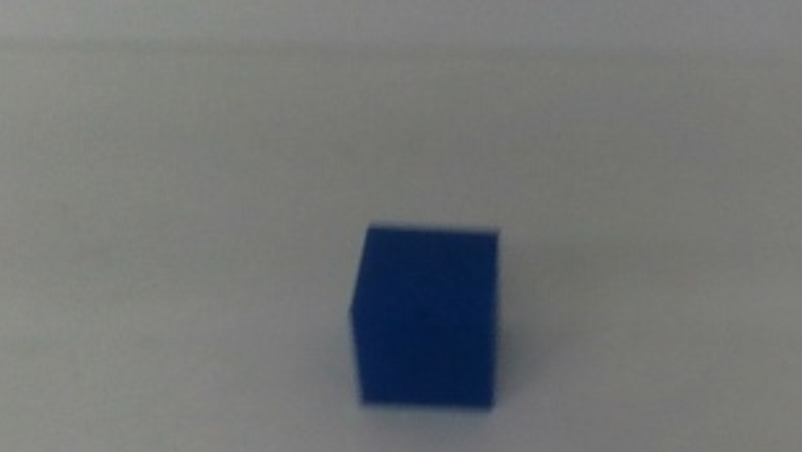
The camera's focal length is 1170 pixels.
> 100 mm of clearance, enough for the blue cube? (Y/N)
Y
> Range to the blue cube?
Roughly 415 mm
